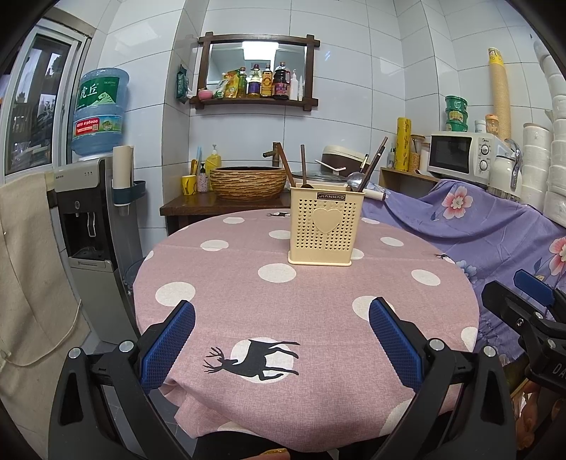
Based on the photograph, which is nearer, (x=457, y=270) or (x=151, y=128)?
(x=457, y=270)

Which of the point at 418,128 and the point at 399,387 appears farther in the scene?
the point at 418,128

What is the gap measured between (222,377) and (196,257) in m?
0.300

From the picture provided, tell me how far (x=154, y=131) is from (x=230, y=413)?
104.5 cm

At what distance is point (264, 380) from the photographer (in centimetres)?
19.1

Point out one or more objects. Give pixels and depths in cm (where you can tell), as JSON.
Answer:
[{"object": "cream perforated utensil holder", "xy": [325, 226], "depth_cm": 40.6}, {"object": "water dispenser", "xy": [92, 226]}, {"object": "woven basin", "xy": [248, 182], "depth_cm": 89.2}, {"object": "round pink dotted table", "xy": [248, 289], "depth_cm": 34.8}, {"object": "metal ladle", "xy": [354, 178], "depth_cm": 42.2}, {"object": "microwave", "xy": [460, 156], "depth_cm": 74.7}]

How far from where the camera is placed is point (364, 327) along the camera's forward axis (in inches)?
10.54

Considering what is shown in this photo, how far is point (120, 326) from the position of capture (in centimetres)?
78.9

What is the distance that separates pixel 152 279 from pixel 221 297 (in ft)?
0.490

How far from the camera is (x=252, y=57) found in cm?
102.5

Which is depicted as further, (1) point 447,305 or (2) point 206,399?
(1) point 447,305

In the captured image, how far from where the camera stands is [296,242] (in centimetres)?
42.4

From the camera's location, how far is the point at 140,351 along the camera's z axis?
0.209 ft

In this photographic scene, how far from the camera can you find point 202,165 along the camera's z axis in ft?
3.658

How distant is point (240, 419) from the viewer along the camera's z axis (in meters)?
0.151

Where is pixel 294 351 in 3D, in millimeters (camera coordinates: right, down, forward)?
(13, 134, 231)

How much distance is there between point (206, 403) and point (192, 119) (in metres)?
1.398

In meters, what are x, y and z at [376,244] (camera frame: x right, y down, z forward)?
(0.255, 0.017, 0.552)
